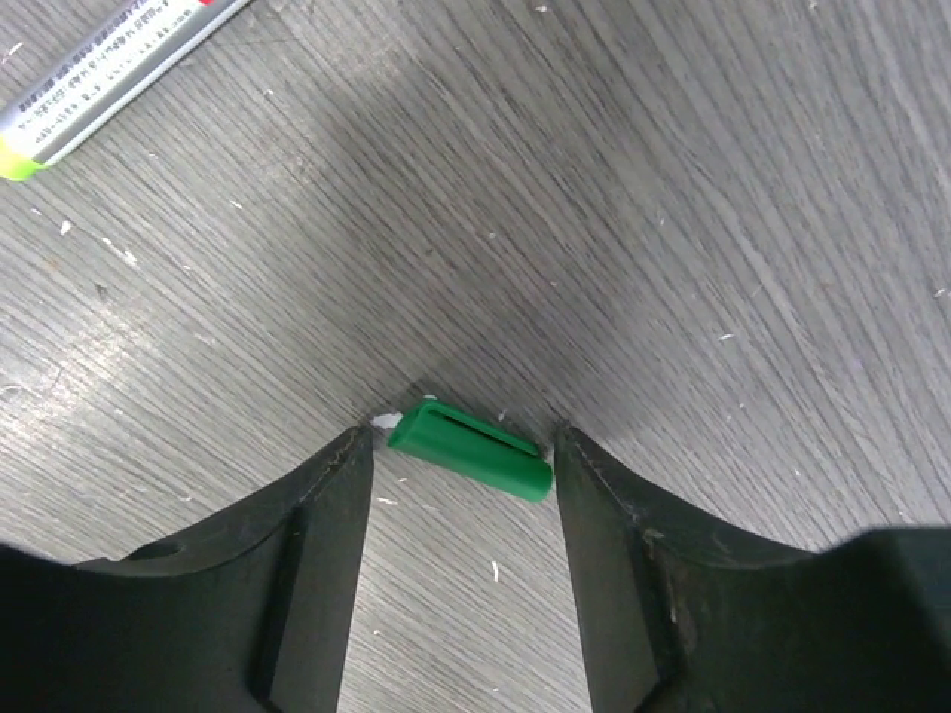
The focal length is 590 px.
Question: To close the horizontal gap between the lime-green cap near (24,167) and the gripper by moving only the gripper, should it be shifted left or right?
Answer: left

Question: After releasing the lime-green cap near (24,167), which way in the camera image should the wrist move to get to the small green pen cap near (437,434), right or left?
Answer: right

